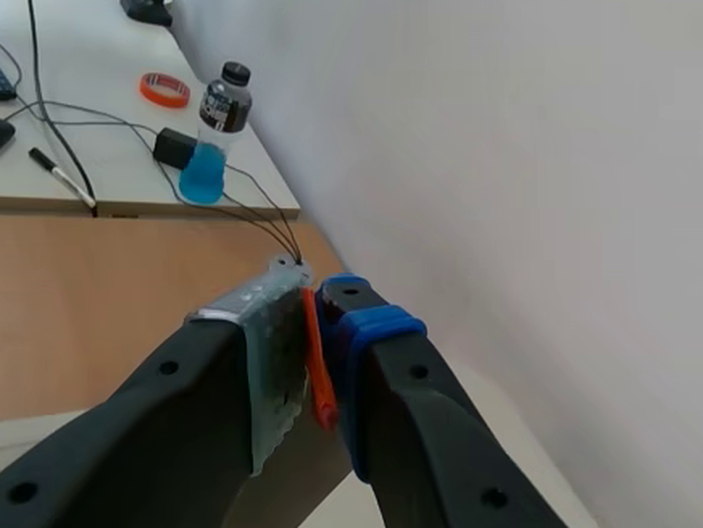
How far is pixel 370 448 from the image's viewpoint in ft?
0.33

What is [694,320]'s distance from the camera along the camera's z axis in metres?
0.60

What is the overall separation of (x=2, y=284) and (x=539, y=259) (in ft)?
2.11

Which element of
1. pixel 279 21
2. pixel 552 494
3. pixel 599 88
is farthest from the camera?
pixel 279 21

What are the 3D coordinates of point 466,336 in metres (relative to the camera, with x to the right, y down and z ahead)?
(0.154, 0.097, 0.837)

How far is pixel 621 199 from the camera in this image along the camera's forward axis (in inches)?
25.76

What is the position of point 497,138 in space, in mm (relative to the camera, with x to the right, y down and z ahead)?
(181, -155, 780)

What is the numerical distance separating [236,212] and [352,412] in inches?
37.36

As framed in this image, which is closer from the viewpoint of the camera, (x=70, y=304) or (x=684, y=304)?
(x=684, y=304)

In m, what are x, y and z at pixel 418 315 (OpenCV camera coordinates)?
(0.097, 0.075, 0.912)

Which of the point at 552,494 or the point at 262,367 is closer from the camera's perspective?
the point at 262,367

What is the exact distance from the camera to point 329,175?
41.96 inches

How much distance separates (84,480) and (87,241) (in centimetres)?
86.6

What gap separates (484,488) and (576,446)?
0.71m

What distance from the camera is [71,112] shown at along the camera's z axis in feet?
3.39

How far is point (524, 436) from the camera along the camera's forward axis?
0.58 meters

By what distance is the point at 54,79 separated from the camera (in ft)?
3.55

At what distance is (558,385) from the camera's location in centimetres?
72.6

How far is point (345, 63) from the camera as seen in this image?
1015 mm

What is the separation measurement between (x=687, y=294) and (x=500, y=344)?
24.8 centimetres

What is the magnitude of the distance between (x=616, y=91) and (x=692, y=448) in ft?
1.22

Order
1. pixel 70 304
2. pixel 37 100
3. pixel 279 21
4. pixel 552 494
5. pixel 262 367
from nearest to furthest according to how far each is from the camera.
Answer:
pixel 262 367
pixel 552 494
pixel 70 304
pixel 37 100
pixel 279 21

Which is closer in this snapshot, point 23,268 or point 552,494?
point 552,494
